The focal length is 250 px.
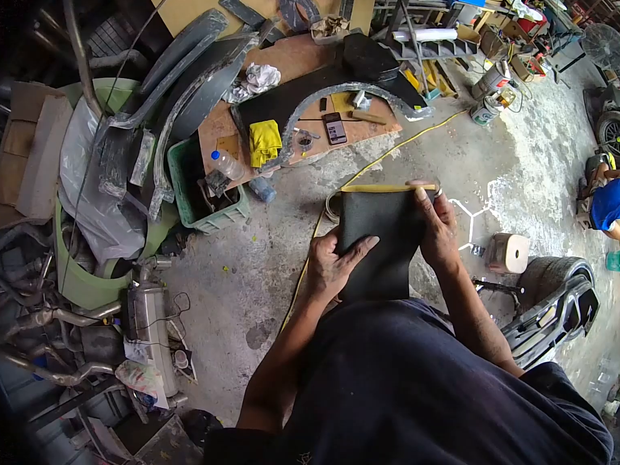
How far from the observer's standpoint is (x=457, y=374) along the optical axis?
0.198 metres

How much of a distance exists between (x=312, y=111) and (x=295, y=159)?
0.253 metres

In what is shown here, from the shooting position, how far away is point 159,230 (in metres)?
1.385

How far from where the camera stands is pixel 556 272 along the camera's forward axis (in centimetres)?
98.6

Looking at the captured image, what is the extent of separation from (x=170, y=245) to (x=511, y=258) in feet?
7.344

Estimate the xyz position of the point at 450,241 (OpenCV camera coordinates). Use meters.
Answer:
(0.197, 0.013, 0.312)

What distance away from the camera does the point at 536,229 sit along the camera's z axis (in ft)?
4.368

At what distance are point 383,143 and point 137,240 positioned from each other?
1.638 metres

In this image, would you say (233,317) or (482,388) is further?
(233,317)

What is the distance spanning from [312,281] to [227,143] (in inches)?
38.29

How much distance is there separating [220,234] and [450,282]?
1.409 meters

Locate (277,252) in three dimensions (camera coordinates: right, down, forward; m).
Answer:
(-0.194, 0.120, 1.472)

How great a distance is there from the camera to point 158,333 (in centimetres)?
127.5

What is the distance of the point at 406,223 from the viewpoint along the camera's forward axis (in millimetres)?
349

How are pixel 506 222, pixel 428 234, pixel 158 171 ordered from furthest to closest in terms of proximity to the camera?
1. pixel 506 222
2. pixel 158 171
3. pixel 428 234

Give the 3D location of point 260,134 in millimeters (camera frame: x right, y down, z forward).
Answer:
(-226, -420, 1008)

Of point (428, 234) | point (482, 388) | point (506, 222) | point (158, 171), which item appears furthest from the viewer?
point (506, 222)

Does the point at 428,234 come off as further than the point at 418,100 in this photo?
No

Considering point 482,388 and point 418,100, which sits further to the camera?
point 418,100

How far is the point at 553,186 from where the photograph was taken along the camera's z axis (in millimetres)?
1371

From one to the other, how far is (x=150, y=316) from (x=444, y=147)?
7.271ft

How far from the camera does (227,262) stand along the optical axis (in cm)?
148.3

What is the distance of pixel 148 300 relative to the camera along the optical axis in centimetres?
124.9
